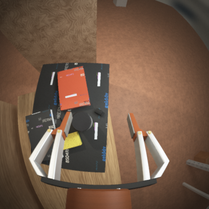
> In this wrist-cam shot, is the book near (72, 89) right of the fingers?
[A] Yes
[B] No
B
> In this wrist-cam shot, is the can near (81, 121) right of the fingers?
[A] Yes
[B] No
B
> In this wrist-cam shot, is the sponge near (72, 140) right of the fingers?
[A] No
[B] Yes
A
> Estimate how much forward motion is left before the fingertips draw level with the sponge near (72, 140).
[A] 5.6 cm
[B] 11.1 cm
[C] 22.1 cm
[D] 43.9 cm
B
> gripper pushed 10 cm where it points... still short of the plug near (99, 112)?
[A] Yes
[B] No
A
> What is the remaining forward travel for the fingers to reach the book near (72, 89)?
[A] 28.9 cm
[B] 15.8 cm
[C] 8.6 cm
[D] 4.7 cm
A
